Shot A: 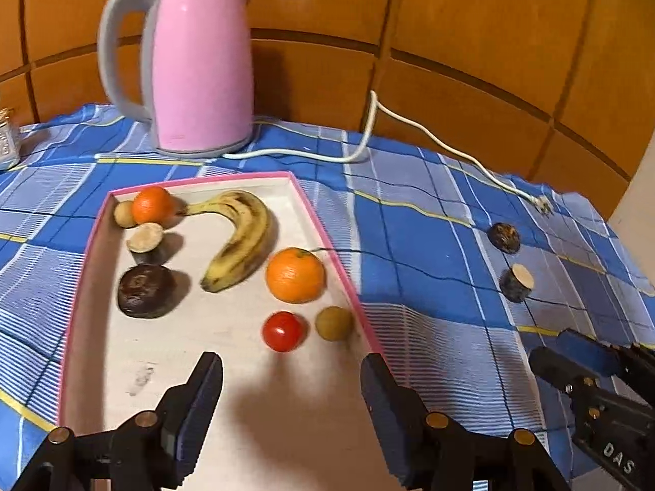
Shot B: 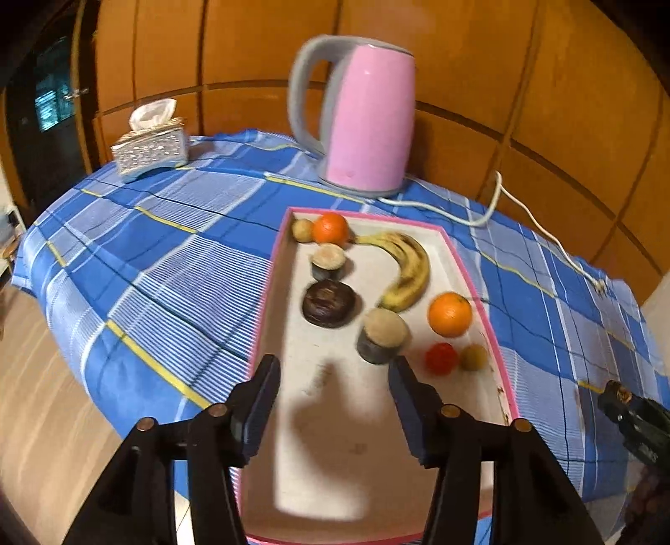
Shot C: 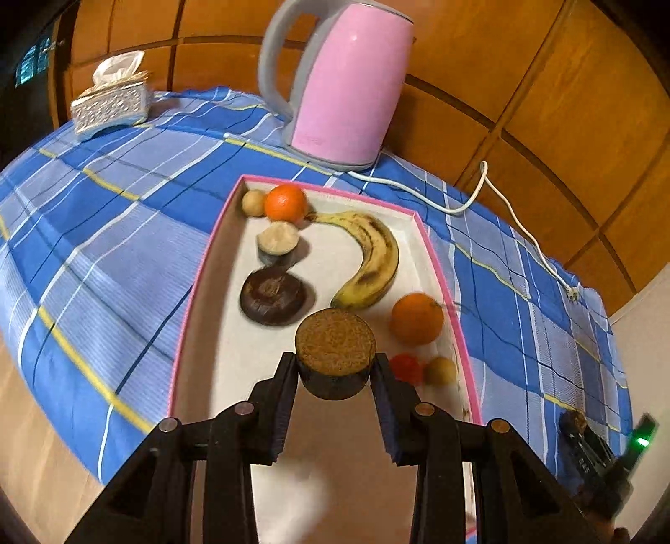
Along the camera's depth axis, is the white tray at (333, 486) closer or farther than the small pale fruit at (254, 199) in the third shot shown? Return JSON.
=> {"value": "closer"}
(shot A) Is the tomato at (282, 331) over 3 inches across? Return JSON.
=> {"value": false}
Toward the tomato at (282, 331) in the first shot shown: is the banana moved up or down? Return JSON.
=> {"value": "down"}
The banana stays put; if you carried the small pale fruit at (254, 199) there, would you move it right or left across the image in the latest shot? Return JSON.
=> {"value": "right"}
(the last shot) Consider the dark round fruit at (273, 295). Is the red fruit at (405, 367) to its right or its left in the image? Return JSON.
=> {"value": "right"}
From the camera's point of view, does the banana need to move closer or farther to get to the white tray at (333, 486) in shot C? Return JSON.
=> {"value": "closer"}
